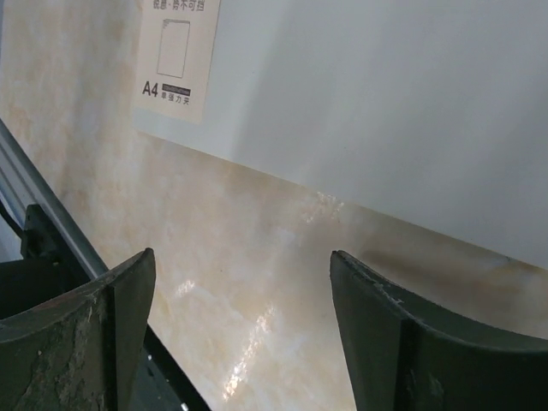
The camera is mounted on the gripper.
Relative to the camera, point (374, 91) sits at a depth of fourteen centimetres.
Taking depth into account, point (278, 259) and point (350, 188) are five centimetres apart.
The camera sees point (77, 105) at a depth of thirty centimetres.
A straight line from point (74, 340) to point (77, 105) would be twenty-eight centimetres long.
